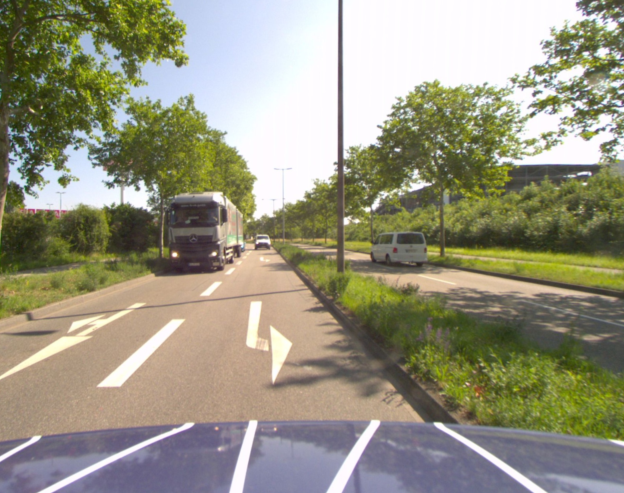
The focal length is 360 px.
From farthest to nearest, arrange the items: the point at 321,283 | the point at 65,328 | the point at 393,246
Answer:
the point at 393,246 > the point at 321,283 > the point at 65,328

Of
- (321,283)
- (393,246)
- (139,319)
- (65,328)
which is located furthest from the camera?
(393,246)

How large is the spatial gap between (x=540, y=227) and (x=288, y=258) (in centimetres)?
2199

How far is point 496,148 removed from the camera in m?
23.4

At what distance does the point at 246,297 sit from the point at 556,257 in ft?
74.4

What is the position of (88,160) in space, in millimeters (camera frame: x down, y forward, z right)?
(-5113, 19417, -13317)

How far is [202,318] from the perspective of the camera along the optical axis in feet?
24.2

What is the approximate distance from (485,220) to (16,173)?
38.6 m

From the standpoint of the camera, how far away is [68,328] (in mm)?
6346

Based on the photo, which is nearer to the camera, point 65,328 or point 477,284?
point 65,328

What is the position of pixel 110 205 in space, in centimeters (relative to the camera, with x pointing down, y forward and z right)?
(-415, 3393, -2072)

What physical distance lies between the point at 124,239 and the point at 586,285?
3373 centimetres

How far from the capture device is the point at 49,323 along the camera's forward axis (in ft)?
22.1

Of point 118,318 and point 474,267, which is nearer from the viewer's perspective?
point 118,318

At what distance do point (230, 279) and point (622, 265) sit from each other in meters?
19.4

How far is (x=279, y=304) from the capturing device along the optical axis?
29.8 feet

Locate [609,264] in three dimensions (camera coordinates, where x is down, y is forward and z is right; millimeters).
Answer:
(882, 20780, 14409)

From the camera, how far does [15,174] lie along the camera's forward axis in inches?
382

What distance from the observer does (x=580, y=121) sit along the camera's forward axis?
14029 millimetres

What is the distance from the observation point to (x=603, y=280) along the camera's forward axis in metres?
14.4

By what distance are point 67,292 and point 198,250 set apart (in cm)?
735

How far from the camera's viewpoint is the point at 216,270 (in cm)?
1807

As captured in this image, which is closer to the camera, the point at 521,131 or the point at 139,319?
the point at 139,319
